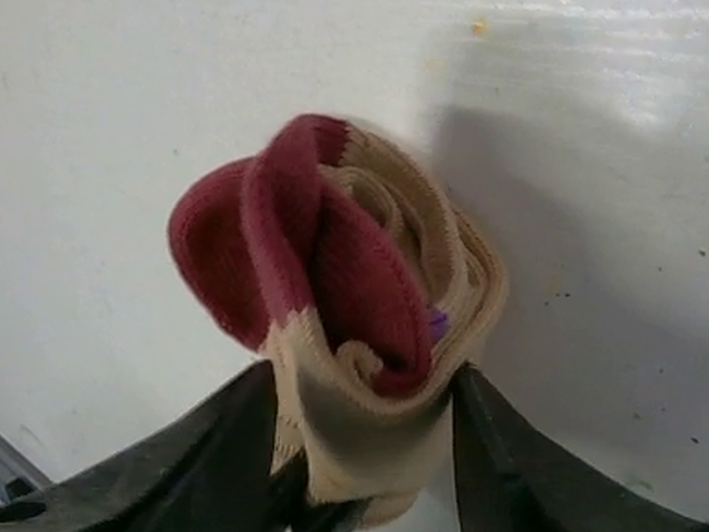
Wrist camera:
Along the viewing direction, how far away is the spot at (520, 459)?
=> The spot at (520, 459) lies at roughly 93 mm from the camera.
Depth reading at the spot at (492, 461)?
=> In this image, the depth of the spot at (492, 461) is roughly 94 mm.
I want to know how far the spot at (540, 37) is from the camera.
=> The estimated depth of the spot at (540, 37) from the camera is 143 mm.
The spot at (593, 531) is how far from the camera?
=> Looking through the camera, the spot at (593, 531) is about 67 mm away.
Checking: how far is the spot at (133, 50) from my camera right now?
=> The photo places the spot at (133, 50) at a depth of 241 mm.
